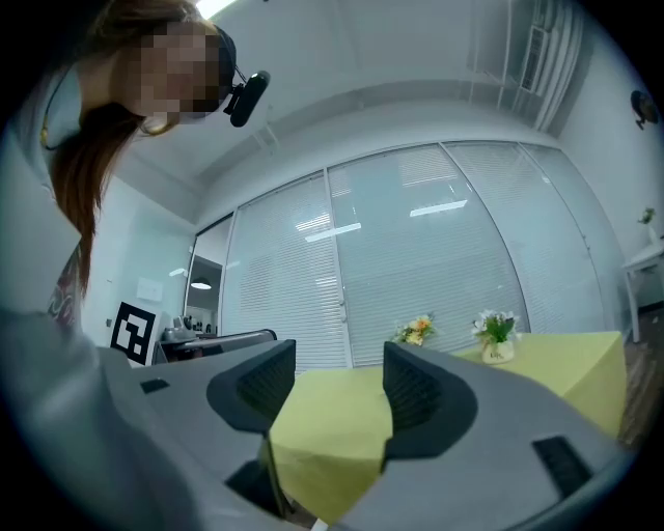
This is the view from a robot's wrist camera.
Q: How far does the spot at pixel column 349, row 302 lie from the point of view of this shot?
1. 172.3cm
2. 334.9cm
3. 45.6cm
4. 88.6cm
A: 4
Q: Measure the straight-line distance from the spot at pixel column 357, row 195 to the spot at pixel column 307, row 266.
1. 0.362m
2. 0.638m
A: 2
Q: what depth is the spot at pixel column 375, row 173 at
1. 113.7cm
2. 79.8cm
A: 1
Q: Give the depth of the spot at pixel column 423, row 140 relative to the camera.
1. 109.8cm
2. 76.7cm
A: 1
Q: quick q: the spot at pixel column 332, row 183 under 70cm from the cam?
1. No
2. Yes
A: 1
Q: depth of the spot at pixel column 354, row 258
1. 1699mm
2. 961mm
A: 2
